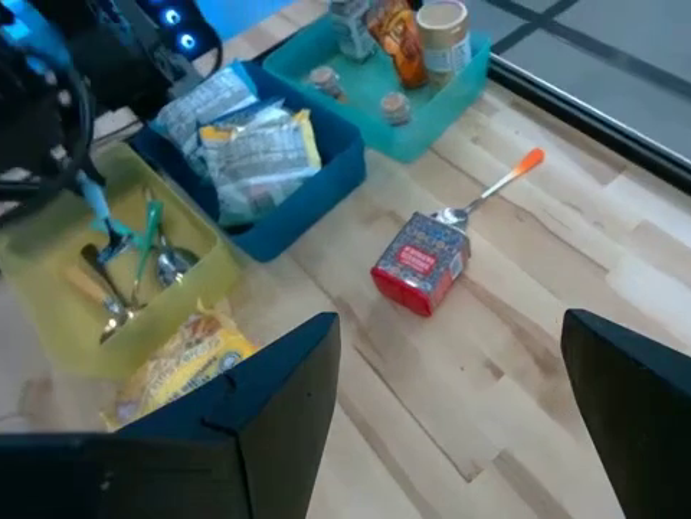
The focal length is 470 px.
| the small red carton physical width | 0.068 meters. |
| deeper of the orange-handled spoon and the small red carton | The orange-handled spoon. |
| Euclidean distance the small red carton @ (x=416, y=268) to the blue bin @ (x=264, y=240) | 0.171 meters. |
